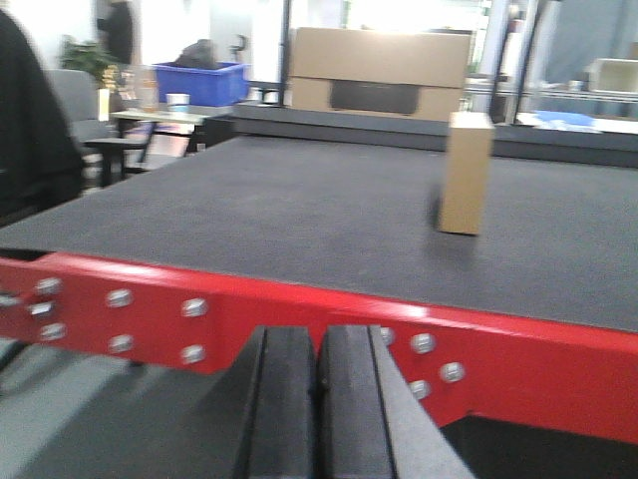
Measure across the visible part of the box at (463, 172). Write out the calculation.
Physical size ≈ 4.8 cm
Edges: (447, 170), (486, 175)
Size in the image = sqrt((486 - 447)^2 + (175 - 170)^2) = 39 px
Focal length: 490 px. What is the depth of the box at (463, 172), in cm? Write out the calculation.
Depth = focal length * physical size / size in the image = 490 * 4.8 / 39 = 60.3 cm
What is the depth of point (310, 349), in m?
0.103
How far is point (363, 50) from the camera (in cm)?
143.4
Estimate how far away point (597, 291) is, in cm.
49.7
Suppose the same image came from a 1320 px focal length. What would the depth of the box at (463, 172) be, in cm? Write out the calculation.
Depth = focal length * physical size / size in the image = 1320 * 4.8 / 39 = 162.5 cm
